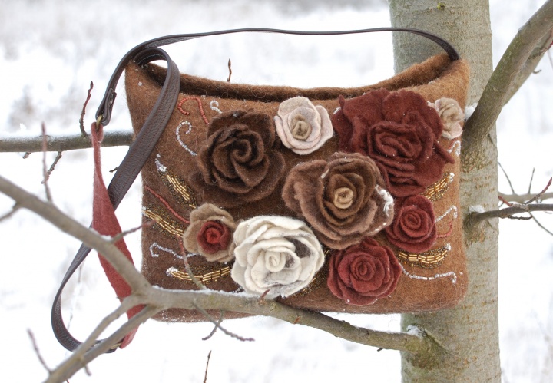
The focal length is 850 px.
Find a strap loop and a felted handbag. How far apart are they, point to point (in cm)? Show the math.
Strap loop: at (159, 126), depth ≈ 81.9 cm
Felted handbag: at (295, 185), depth ≈ 77.8 cm
Difference across the image ≈ 14.3 cm
Depth difference = 81.9 - 77.8 = 4.1 cm
Straight-line distance = sqrt(difference across the image^2 + depth difference^2) = sqrt(14.3^2 + 4.1^2) = 14.9 cm
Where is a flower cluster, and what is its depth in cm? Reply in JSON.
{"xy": [323, 193], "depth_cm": 77.9}
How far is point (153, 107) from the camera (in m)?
0.822
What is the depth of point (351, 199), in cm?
77.3
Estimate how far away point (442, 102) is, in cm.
84.6
